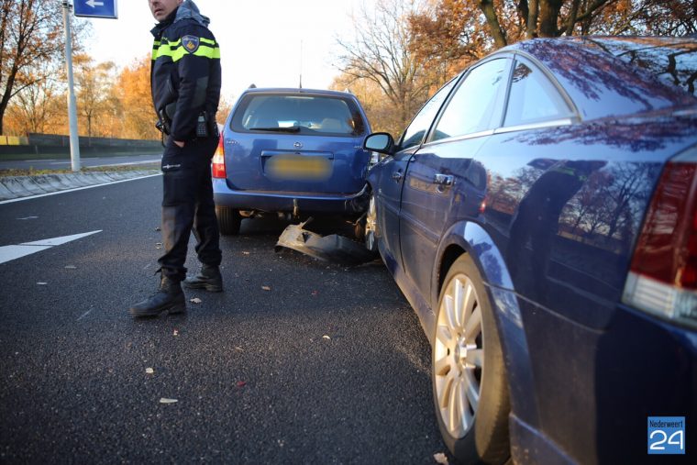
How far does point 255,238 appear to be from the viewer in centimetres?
533

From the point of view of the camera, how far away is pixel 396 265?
301 cm

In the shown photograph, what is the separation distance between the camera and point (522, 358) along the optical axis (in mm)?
1256

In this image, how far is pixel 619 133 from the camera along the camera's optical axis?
1139 mm

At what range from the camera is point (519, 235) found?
133 centimetres

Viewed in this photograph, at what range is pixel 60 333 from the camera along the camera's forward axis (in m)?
2.60

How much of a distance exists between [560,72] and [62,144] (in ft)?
106

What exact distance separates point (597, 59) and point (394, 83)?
3468 cm

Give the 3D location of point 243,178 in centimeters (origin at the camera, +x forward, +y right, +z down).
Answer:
(464, -107, -55)

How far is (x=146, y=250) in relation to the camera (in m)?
4.53

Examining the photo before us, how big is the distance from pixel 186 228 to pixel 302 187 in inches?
71.8

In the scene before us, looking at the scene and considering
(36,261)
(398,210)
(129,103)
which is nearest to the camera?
(398,210)

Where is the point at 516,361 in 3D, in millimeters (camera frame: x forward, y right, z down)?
(1275, 469, 361)

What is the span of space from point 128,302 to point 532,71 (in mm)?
2824

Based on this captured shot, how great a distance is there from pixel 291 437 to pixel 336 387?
0.42 meters

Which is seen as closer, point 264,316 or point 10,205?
point 264,316

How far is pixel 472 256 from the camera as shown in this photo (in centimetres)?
159

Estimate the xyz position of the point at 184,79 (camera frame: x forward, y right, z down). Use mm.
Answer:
(2799, -1002, -937)

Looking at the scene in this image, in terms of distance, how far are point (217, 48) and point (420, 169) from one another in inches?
62.3

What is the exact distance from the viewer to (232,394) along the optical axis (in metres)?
2.07

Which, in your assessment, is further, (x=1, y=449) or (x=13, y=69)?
(x=13, y=69)

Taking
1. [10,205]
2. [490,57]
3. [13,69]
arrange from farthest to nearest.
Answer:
1. [13,69]
2. [10,205]
3. [490,57]

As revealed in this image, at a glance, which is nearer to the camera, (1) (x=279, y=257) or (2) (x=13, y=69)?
(1) (x=279, y=257)
